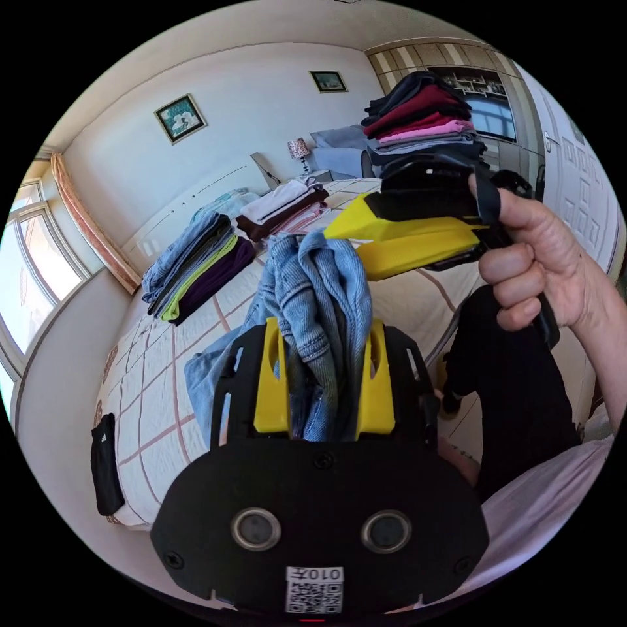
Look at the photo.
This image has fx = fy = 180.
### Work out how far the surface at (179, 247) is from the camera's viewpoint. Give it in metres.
0.487 metres.

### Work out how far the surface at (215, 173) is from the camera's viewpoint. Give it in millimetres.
1660 millimetres.

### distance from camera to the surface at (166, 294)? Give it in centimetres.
52.5 centimetres.

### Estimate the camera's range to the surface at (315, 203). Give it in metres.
0.694 metres.

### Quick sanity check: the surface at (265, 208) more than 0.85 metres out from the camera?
No.

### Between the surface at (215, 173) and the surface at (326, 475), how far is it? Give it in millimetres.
2815 millimetres.

